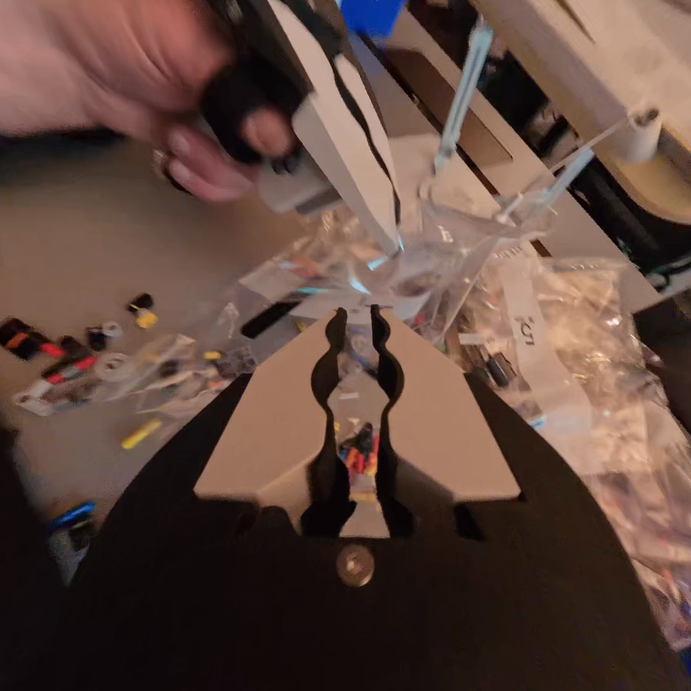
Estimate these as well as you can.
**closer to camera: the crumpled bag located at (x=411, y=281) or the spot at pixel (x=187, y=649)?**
The spot at pixel (x=187, y=649)

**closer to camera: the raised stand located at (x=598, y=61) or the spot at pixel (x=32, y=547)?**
The spot at pixel (x=32, y=547)

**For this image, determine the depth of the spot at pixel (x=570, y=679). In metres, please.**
0.039 metres

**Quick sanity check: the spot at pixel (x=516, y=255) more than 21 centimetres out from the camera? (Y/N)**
Y

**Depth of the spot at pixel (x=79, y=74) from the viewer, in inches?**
6.2 inches

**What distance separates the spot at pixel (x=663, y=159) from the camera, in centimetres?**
18.6 centimetres

